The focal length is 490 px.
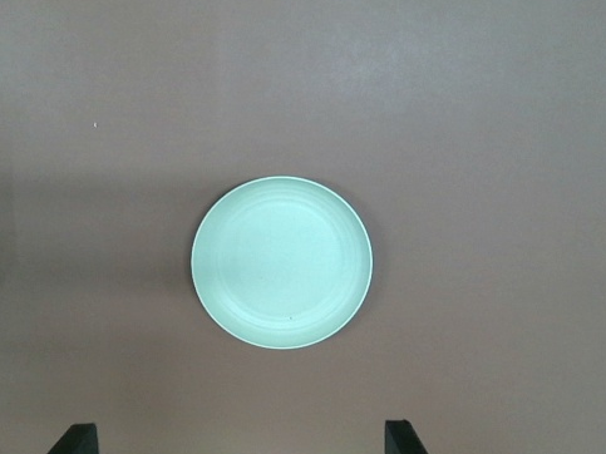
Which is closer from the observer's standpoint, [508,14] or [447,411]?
[508,14]

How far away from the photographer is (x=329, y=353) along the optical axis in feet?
2.161

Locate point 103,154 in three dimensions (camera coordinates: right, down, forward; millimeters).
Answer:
(-247, -89, 592)

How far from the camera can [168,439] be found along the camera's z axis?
68.4 centimetres

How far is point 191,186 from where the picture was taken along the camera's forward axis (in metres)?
0.603

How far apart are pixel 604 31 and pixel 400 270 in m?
0.353

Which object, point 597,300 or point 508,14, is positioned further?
point 597,300

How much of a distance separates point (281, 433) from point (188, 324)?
0.697 feet

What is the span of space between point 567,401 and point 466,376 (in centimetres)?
15.1

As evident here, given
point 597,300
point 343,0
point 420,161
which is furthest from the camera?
point 597,300

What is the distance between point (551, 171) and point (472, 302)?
0.620 feet

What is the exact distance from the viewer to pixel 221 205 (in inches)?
23.33

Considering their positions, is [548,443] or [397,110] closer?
[397,110]

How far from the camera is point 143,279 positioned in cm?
62.9

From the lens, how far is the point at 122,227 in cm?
61.3

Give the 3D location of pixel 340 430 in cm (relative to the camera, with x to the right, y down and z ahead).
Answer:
(5.4, 29.4, 68.7)

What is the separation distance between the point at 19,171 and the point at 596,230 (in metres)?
0.731

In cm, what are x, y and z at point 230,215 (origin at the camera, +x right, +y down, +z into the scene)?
(-9.1, -1.4, 60.0)

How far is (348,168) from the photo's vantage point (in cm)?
60.4

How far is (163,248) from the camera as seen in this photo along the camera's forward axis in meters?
0.620

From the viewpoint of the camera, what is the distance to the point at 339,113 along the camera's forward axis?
58.9cm

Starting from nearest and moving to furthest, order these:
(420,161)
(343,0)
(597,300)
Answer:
(343,0) → (420,161) → (597,300)

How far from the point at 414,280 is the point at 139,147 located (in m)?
0.387
